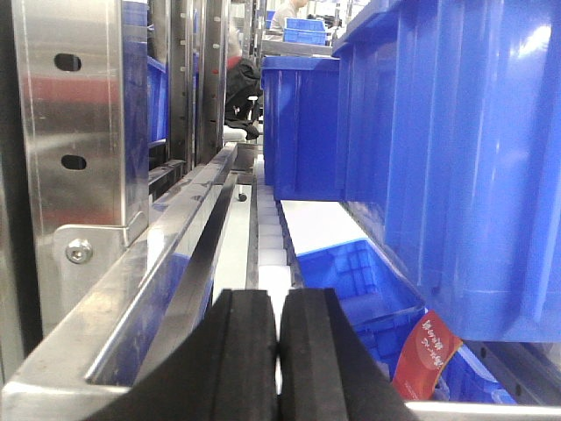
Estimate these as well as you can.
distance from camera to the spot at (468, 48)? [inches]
about 7.9 in
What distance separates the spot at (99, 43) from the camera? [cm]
about 21.5 cm
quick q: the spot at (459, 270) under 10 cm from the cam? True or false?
false
